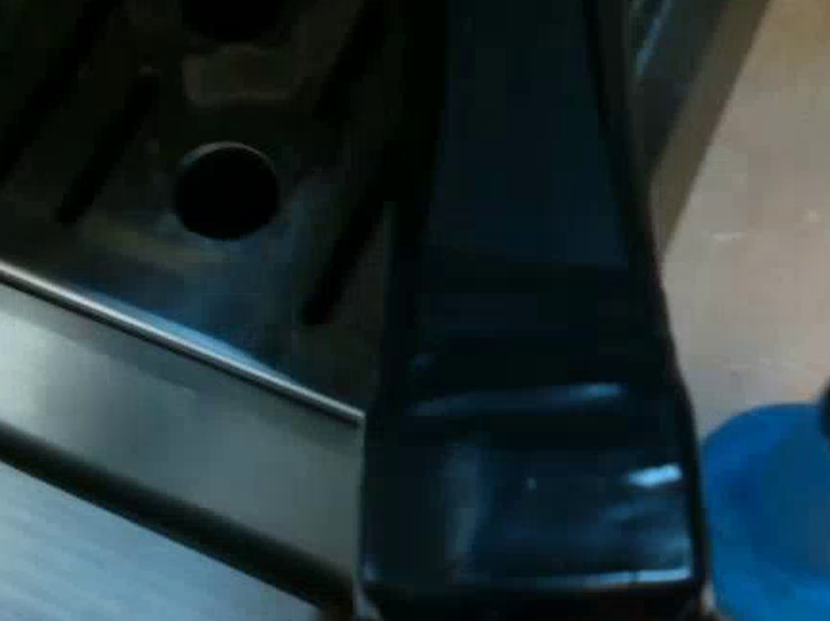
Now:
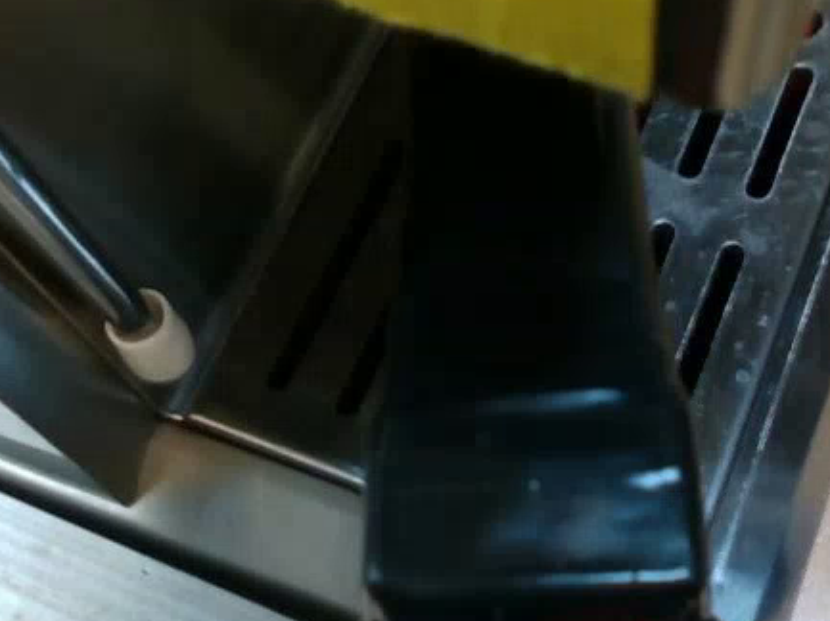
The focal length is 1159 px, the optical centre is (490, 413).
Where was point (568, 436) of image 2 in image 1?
moved
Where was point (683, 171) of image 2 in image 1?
out of view
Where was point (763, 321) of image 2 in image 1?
hidden
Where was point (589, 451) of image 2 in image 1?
moved
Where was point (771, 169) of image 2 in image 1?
out of view
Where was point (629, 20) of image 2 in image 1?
out of view
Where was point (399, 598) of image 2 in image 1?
on the gripper
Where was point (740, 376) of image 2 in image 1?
hidden
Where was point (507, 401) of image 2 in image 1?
moved
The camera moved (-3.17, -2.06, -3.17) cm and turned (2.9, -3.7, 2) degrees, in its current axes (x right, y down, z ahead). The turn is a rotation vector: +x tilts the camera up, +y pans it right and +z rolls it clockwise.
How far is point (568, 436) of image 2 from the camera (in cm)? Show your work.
Same point in image 1: it moved, so can't triangulate
Depth by eye ≈ 8.9 cm
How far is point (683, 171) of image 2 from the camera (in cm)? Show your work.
Same point in image 1: out of view, so can't triangulate
Depth by eye ≈ 26.7 cm
